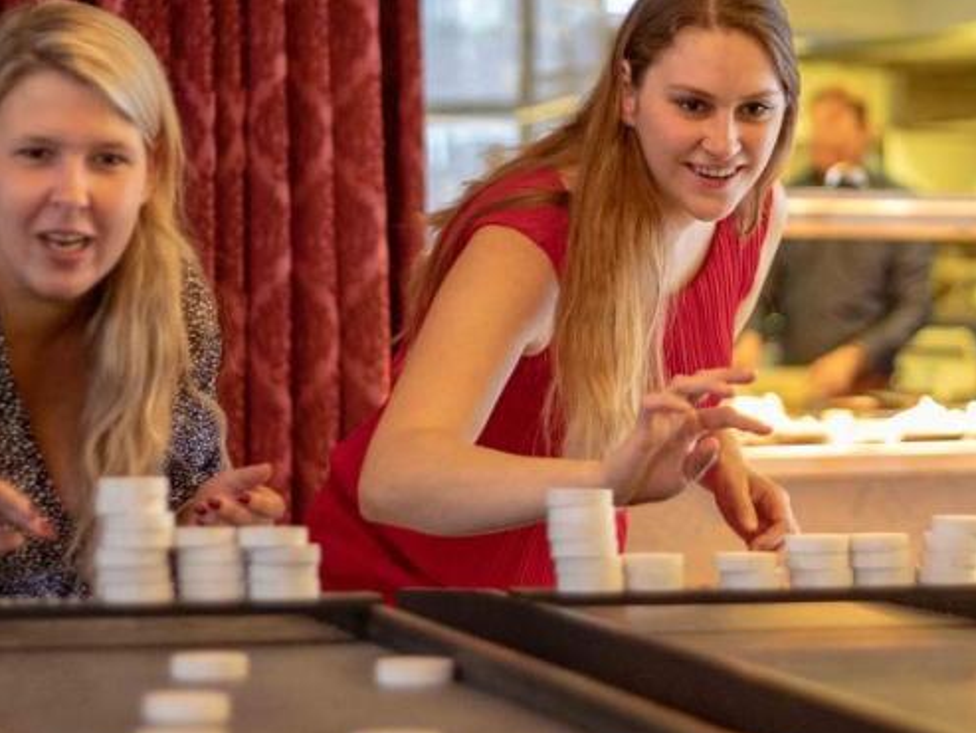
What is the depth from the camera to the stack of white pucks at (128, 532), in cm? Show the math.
Opposite edges: (134, 476), (133, 603)
Actual span across the line of sight ≈ 11.3 cm
Apparent span = √((134 − 133)² + (603 − 476)²) = 127 px
Focal length ≈ 2760 px
Depth = focal length × actual span ÷ apparent span = 2760 × 11.3 ÷ 127 = 245.6 cm
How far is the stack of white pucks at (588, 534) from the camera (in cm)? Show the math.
Opposite edges: (584, 487), (584, 594)
Actual span across the line of sight ≈ 9.7 cm
Apparent span = 594 − 487 = 107 px
Depth = focal length × actual span ÷ apparent span = 2760 × 9.7 ÷ 107 = 250.2 cm
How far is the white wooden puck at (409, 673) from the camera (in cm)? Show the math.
Opposite edges: (371, 672), (456, 672)
Actual span across the line of sight ≈ 6.1 cm
Apparent span = 456 − 371 = 85 px
Depth = focal length × actual span ÷ apparent span = 2760 × 6.1 ÷ 85 = 198.1 cm
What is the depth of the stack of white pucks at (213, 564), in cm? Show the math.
Opposite edges: (209, 526), (209, 603)
Actual span across the line of sight ≈ 6.8 cm
Apparent span = 603 − 526 = 77 px
Depth = focal length × actual span ÷ apparent span = 2760 × 6.8 ÷ 77 = 243.7 cm
